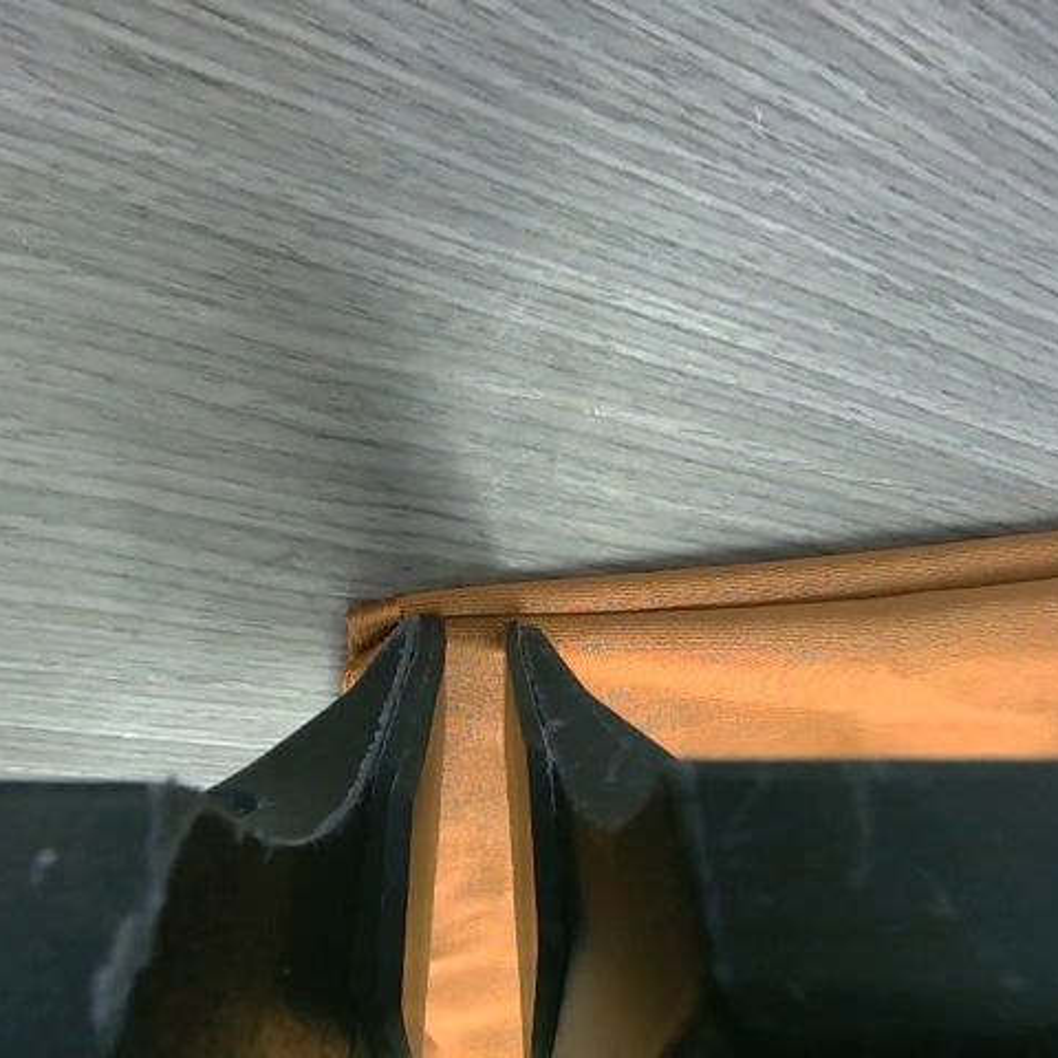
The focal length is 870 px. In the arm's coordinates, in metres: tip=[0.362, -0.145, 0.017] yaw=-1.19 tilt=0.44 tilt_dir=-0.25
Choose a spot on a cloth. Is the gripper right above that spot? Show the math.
Cloth: pixel (1043, 644)
Where the gripper would land: (464, 626)
Gap right in the image ≈ 0.136 m
Gap up in the image ≈ -0.029 m
Image right, in the arm's axes = (cos(yaw), sin(yaw)) = (cos(-1.19), sin(-1.19)) = (0.372, -0.928)
Image up, in the arm's axes = (-sin(yaw), cos(yaw)) = (0.928, 0.372)
Move = gap right × image right + gap up × image up = 0.136 × (0.372, -0.928) + (-0.029) × (0.928, 0.372) = (0.024, -0.137) m
New position = tip + move = (0.362, -0.145) + (0.024, -0.137) = (0.386, -0.282) m
Distance to move = √(0.024² + (-0.137)²) = 0.139 m
Lined up (within 0.02 m)? 0.139 ≥ 0.02, so no
